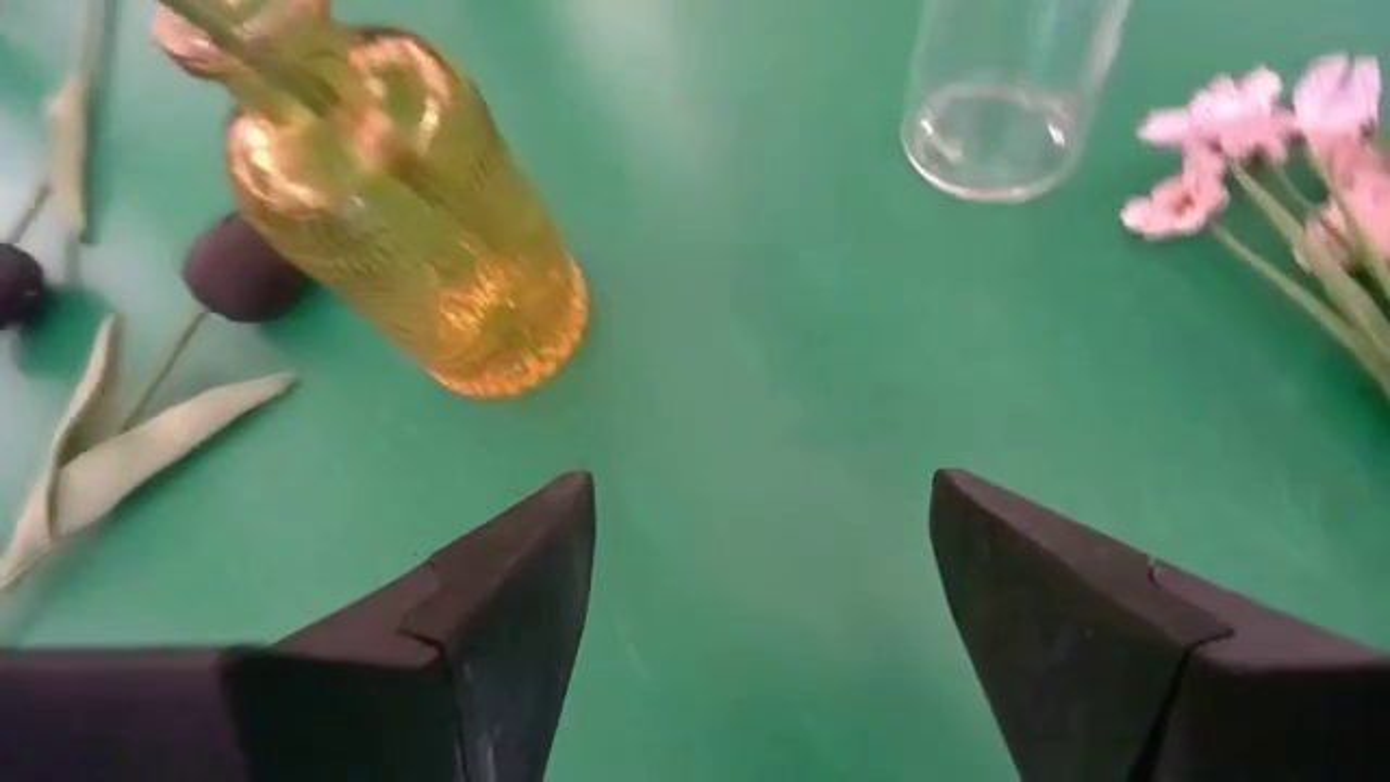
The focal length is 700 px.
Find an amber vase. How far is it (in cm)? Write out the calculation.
Position in the image: (413, 209)
Opposite edges: (286, 260), (467, 78)
Size in the image = sqrt((467 - 286)^2 + (260 - 78)^2) = 257 px
Real size ≈ 6.3 cm
Distance = focal length * real size / size in the image = 700 * 6.3 / 257 = 17.2 cm
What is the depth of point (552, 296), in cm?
22.4
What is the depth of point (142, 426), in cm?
24.8
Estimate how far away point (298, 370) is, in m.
0.265
